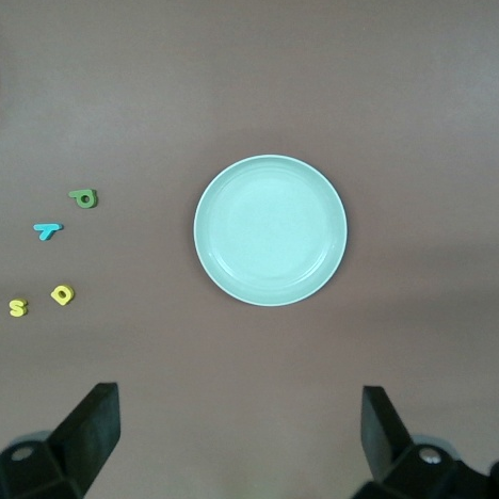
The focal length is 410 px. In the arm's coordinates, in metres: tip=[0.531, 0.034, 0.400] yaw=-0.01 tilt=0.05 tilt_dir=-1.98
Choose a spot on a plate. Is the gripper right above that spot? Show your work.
Plate: pixel (270, 227)
Spot straight below the gripper: (266, 241)
Gap right in the picture ≈ 0.006 m
Gap up in the picture ≈ 0.019 m
Picture right, in the arm's axes = (cos(yaw), sin(yaw)) = (cos(-0.01), sin(-0.01)) = (1.000, -0.010)
Picture up, in the arm's axes = (-sin(yaw), cos(yaw)) = (0.010, 1.000)
Move = gap right × picture right + gap up × picture up = 0.006 × (1.000, -0.010) + 0.019 × (0.010, 1.000) = (0.006, 0.019) m
New position = tip + move = (0.531, 0.034) + (0.006, 0.019) = (0.537, 0.053) m
Length of the move = √(0.006² + 0.019²) = 0.01992 m
Lined up (within 0.02 m)? 0.01992 < 0.02, so yes
